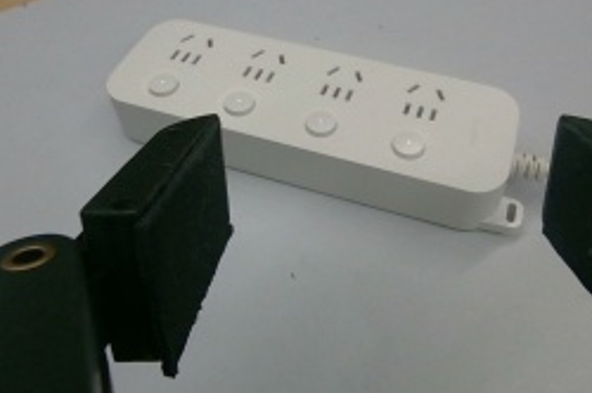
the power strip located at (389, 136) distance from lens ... 24 centimeters
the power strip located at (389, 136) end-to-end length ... 20 centimeters
